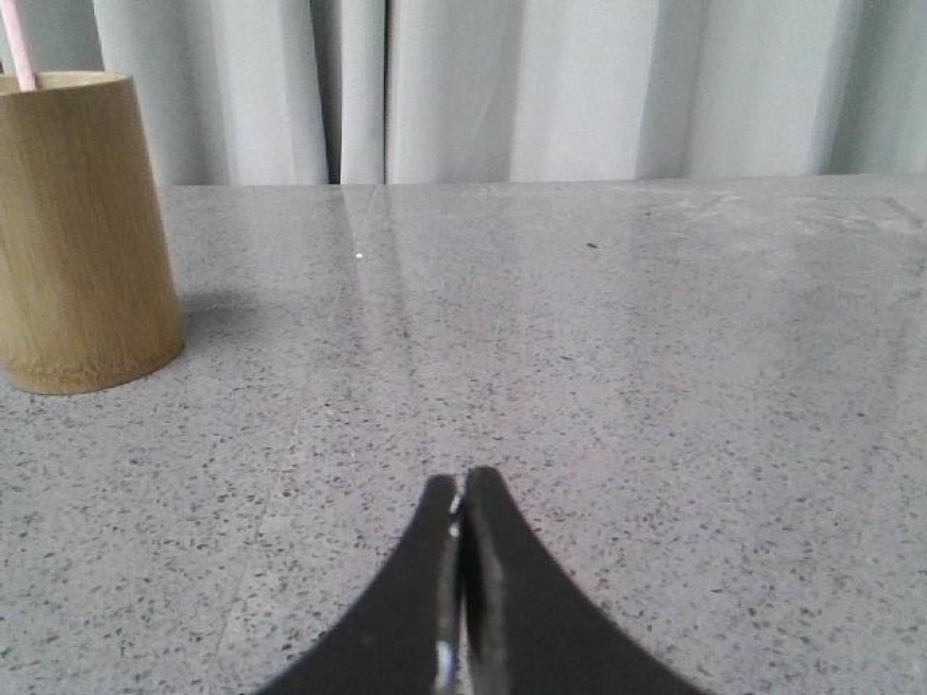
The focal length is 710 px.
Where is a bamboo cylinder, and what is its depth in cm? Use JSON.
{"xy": [86, 233], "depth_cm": 29.4}
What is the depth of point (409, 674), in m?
0.063
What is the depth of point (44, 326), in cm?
30.2
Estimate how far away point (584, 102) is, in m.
0.656
